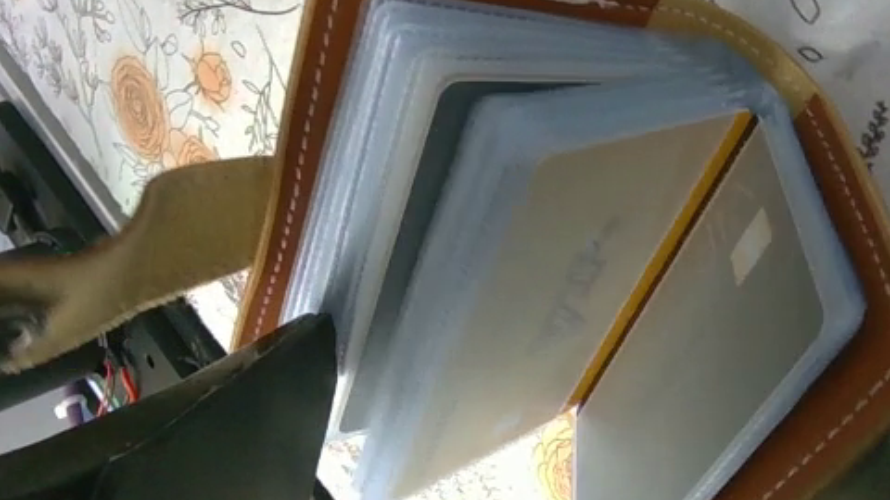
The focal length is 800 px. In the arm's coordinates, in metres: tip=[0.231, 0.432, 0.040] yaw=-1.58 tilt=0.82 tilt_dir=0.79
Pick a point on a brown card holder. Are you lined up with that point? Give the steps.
Brown card holder: pixel (221, 206)
Going straight down, the gripper lands at: (544, 327)
Offset right in the picture ~ -0.026 m
Offset up in the picture ~ 0.031 m
Picture right, in the arm's axes = (cos(yaw), sin(yaw)) = (cos(-1.58), sin(-1.58)) = (-0.009, -1.000)
Picture up, in the arm's axes = (-sin(yaw), cos(yaw)) = (1.000, -0.009)
Move = offset right * picture right + offset up * picture up = -0.026 * (-0.009, -1.000) + 0.031 * (1.000, -0.009) = (0.031, 0.026) m
New position = tip + move = (0.231, 0.432) + (0.031, 0.026) = (0.262, 0.458) m
Length of the move = sqrt(0.031**2 + 0.026**2) = 0.040 m
Lined up (within 0.02 m)? 0.040 >= 0.02, so no
